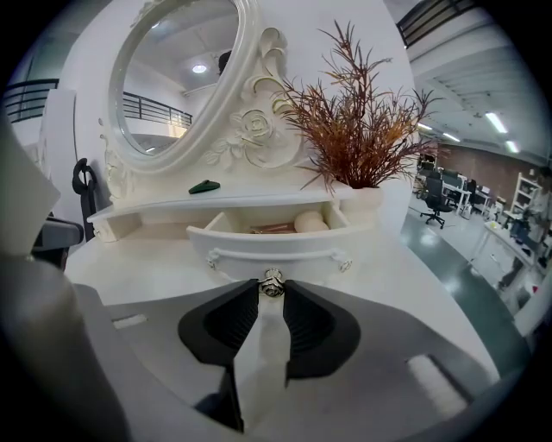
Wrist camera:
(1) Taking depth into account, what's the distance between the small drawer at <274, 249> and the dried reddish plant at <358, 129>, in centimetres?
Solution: 18 centimetres
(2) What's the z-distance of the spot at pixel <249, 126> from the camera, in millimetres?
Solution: 203 millimetres
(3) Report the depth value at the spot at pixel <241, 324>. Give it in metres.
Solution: 0.08 metres
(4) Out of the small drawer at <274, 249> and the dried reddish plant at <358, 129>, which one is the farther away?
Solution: The dried reddish plant
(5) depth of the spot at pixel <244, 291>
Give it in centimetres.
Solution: 8 centimetres
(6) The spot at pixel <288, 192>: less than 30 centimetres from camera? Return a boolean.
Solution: True
